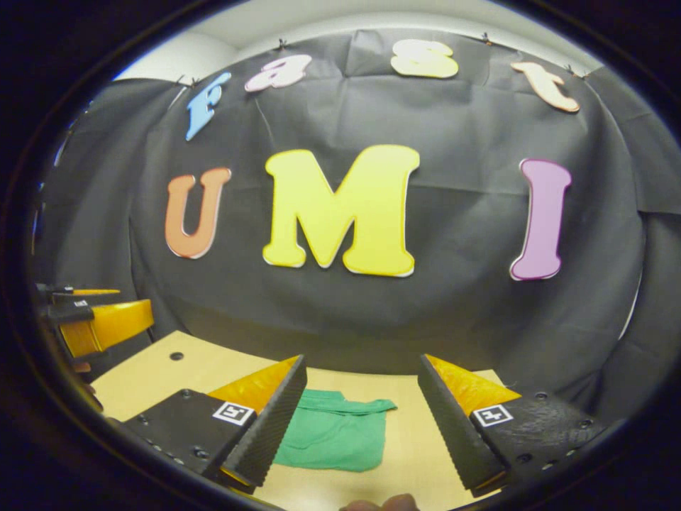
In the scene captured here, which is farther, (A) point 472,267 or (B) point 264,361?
(B) point 264,361

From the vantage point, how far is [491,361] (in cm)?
46.7

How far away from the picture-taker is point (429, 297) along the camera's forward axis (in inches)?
17.29

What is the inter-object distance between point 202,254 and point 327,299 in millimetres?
387

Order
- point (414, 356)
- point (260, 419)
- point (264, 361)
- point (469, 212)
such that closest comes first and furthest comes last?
1. point (260, 419)
2. point (469, 212)
3. point (414, 356)
4. point (264, 361)

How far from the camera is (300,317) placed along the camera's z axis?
0.510 m

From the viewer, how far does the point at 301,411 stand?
39.7cm

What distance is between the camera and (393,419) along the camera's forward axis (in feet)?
1.213

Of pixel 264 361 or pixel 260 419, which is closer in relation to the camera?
pixel 260 419

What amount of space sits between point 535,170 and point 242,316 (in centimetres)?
83.2

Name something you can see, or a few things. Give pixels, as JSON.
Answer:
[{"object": "table", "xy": [406, 453]}]

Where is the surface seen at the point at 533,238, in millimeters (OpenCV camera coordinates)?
(415, -48, 360)

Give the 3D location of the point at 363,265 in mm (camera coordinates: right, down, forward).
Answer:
(47, 24, 464)

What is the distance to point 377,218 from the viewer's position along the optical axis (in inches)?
17.73

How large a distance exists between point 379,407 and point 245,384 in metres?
0.462

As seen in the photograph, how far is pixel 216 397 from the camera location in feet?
0.231

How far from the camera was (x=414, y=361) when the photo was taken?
499 millimetres

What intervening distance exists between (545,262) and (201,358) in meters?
0.992
